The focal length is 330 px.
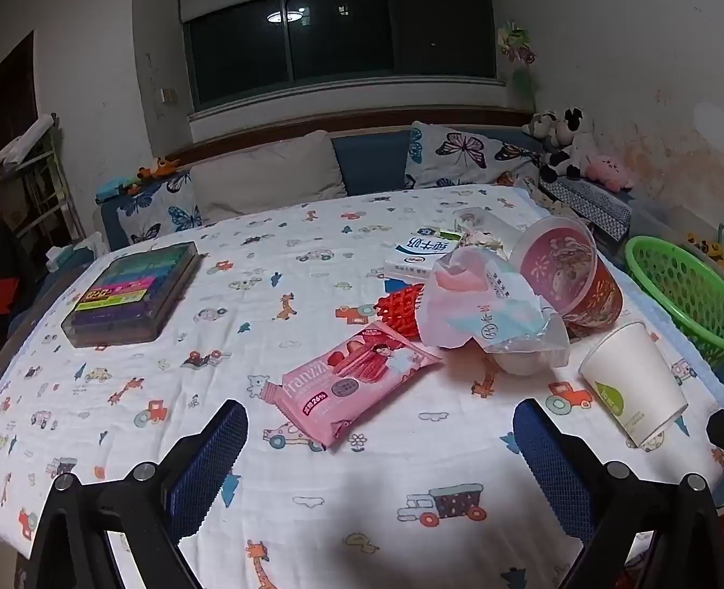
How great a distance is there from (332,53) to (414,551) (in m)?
2.318

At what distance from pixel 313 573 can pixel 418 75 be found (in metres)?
2.270

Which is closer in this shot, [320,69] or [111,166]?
[111,166]

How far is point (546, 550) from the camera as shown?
13.1 centimetres

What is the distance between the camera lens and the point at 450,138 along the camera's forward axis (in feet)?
3.959

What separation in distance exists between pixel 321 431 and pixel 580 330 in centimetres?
26.6

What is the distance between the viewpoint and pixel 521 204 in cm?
57.4

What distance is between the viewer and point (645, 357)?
0.172m

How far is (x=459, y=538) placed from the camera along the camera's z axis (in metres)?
0.153

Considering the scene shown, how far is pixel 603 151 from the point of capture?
3.519 feet

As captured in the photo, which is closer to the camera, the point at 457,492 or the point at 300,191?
the point at 457,492

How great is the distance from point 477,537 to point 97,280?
2.003ft

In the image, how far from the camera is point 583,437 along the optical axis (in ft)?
0.626

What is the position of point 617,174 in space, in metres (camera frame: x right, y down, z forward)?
(1.007, -0.497, 0.957)

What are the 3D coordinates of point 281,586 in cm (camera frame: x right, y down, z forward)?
(-5.1, 17.3, 13.5)

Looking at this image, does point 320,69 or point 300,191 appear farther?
point 320,69

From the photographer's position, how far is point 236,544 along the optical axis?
0.518ft

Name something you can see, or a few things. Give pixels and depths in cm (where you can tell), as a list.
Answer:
- dark window [341, 36]
- cartoon-print cloth [325, 481]: 19.9 cm
